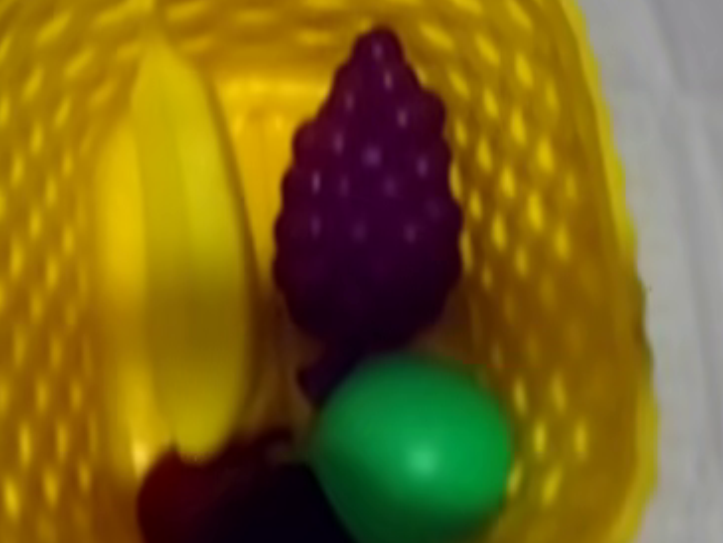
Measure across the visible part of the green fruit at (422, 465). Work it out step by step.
Physical size: about 5.9 cm
Opposite edges: (371, 363), (460, 541)
Size in the image = sqrt((460 - 371)^2 + (541 - 363)^2) = 199 px
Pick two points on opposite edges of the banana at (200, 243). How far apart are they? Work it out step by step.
Physical size: about 3.7 cm
Opposite edges: (146, 247), (249, 240)
Size in the image = sqrt((249 - 146)^2 + (247 - 240)^2) = 103 px
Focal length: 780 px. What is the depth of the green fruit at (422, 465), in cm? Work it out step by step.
Distance = focal length * physical size / size in the image = 780 * 5.9 / 199 = 23.1 cm
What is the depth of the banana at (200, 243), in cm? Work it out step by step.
Distance = focal length * physical size / size in the image = 780 * 3.7 / 103 = 28.0 cm
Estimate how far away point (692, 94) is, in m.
0.299
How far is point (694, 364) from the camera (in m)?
0.279
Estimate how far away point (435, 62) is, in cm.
26.0
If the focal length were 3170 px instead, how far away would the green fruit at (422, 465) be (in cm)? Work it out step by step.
Distance = focal length * physical size / size in the image = 3170 * 5.9 / 199 = 94.0 cm
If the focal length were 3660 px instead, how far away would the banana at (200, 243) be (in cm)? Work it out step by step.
Distance = focal length * physical size / size in the image = 3660 * 3.7 / 103 = 131.5 cm
